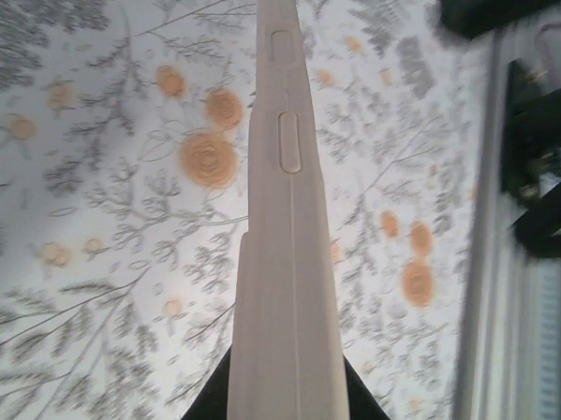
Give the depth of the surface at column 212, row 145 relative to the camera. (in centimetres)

Close to 26.6 cm.

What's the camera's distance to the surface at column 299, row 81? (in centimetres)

That's 9.3 cm.

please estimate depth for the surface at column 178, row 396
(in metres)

Close to 0.218 m.

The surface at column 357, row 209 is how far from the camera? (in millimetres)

Close to 324 mm.

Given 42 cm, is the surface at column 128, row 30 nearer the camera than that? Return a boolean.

true

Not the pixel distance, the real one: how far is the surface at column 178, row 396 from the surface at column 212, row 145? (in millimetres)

The distance is about 152 mm.

